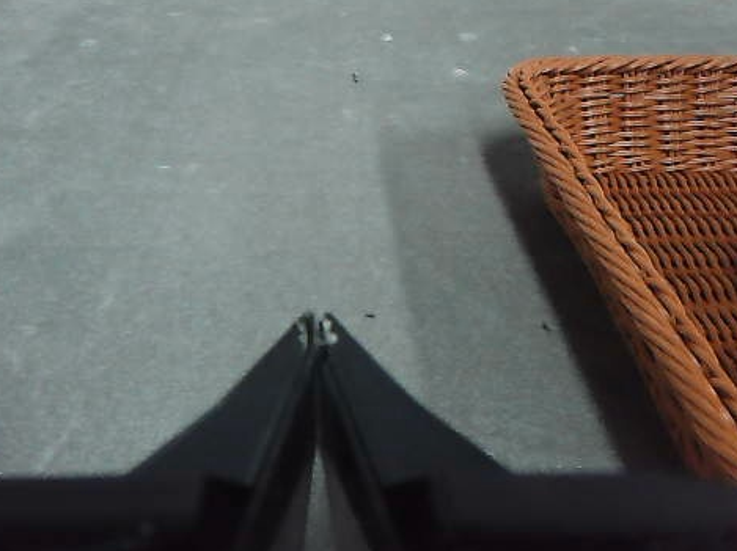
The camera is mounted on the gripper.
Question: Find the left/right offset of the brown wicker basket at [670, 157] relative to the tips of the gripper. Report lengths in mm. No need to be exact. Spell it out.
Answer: one hundred ninety millimetres right

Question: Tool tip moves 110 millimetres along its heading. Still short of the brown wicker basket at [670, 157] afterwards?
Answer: yes

